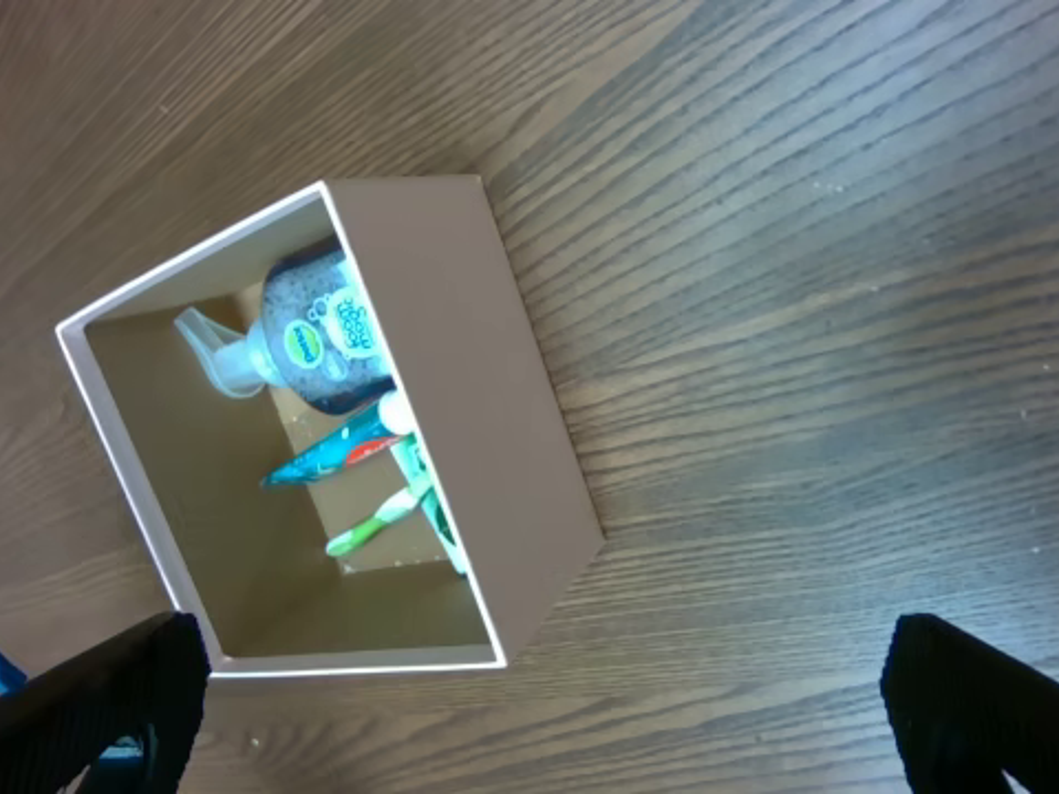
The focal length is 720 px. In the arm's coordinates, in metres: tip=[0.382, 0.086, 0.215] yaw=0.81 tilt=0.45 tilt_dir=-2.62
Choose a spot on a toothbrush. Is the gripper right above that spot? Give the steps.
Toothbrush: pixel (400, 503)
Spot straight below the gripper: (773, 330)
Gap right in the image ≈ -0.176 m
Gap up in the image ≈ -0.107 m
Image right, in the arm's axes = (cos(yaw), sin(yaw)) = (cos(0.81), sin(0.81)) = (0.689, 0.724)
Image up, in the arm's axes = (-sin(yaw), cos(yaw)) = (-0.724, 0.689)
Move = gap right · image right + gap up · image up = -0.176 · (0.689, 0.724) + (-0.107) · (-0.724, 0.689) = (-0.044, -0.201) m
Target = tip + move = (0.382, 0.086) + (-0.044, -0.201) = (0.338, -0.115) m
Distance to move = √((-0.044)² + (-0.201)²) = 0.206 m
Lined up (within 0.02 m)? 0.206 ≥ 0.02, so no
